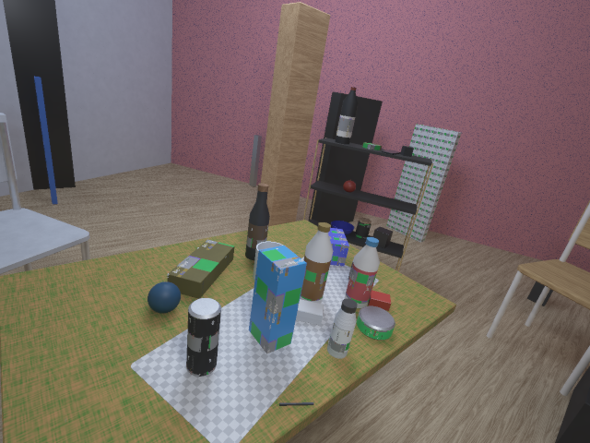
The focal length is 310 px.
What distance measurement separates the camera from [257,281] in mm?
618

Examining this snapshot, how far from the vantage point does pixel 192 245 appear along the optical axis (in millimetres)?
980

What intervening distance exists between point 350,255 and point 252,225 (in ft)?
1.239

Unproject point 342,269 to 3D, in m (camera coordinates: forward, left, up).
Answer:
(0.987, -0.149, -0.149)

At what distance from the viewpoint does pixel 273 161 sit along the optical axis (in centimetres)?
205.8

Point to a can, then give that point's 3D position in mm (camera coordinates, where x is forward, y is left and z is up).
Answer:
(375, 323), at (709, -182, -230)

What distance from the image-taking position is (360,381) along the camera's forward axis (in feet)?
2.033

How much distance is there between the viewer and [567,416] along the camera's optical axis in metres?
1.275

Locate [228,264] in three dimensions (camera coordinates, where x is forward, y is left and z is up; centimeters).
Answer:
(89.8, 19.2, -12.3)

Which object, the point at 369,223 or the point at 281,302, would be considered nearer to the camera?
the point at 281,302

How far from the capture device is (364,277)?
0.775 m

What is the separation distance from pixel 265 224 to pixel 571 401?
160.5cm

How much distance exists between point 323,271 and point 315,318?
4.33 inches

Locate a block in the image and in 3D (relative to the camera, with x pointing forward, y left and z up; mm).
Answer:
(380, 300), at (814, -222, -205)

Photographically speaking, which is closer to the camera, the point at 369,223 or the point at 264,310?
the point at 264,310

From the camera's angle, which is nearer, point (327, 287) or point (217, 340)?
point (217, 340)

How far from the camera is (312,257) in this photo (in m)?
0.740

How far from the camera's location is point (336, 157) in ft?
8.637

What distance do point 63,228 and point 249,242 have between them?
33.30 inches

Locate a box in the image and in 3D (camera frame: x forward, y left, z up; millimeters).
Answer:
(276, 297), at (571, 34, -139)
